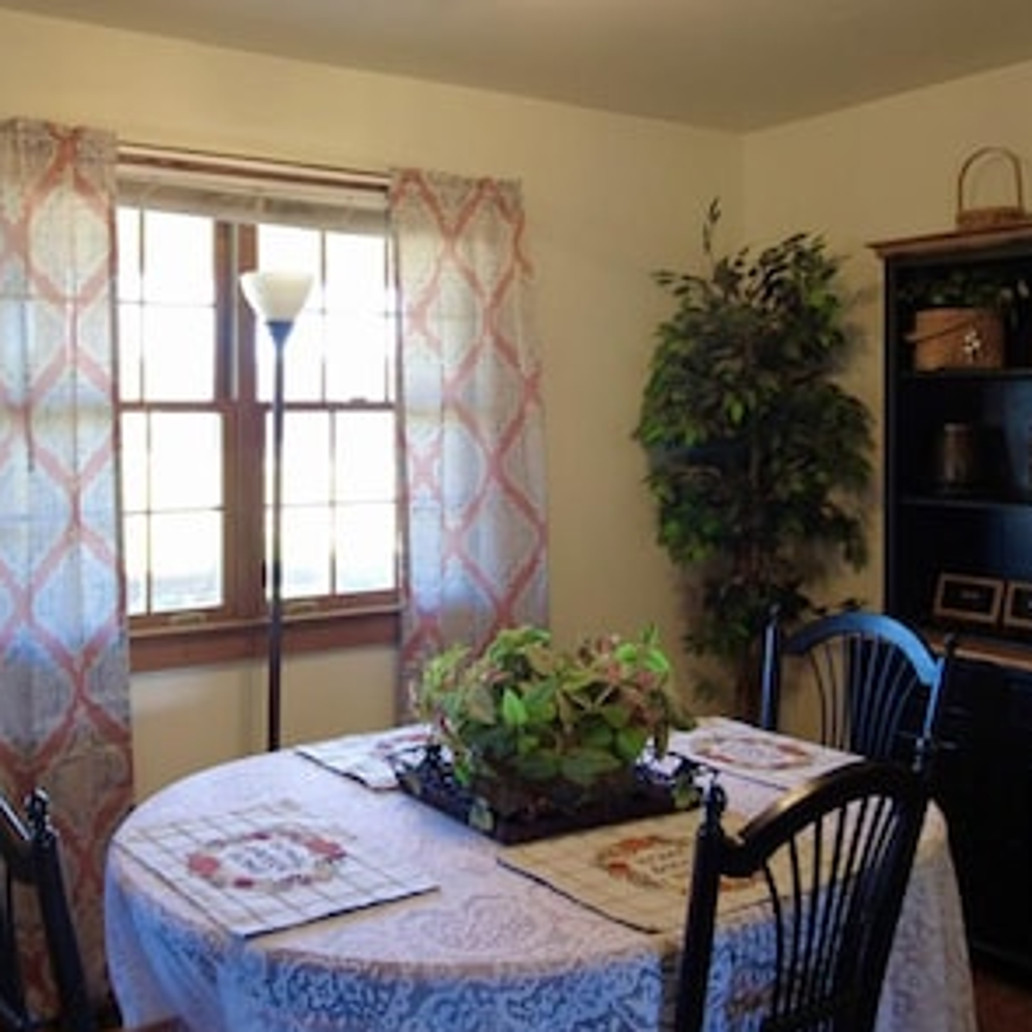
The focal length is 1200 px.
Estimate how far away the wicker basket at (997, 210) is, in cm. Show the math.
Opposite edges: (991, 144), (991, 229)
Physical size ≈ 23.1 cm
Apparent size = 229 - 144 = 85 px
Distance from the camera = focal length * physical size / apparent size = 1200 * 23.1 / 85 = 326.1 cm
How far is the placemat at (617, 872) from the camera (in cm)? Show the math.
Opposite edges: (500, 854), (766, 900)
Physical size ≈ 39.7 cm
Apparent size = sqrt((766 - 500)^2 + (900 - 854)^2) = 270 px
Distance from the camera = focal length * physical size / apparent size = 1200 * 39.7 / 270 = 176.4 cm
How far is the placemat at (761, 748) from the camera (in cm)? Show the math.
Opposite edges: (669, 748), (852, 759)
Physical size ≈ 36.8 cm
Apparent size = sqrt((852 - 669)^2 + (759 - 748)^2) = 183 px
Distance from the camera = focal length * physical size / apparent size = 1200 * 36.8 / 183 = 241.3 cm
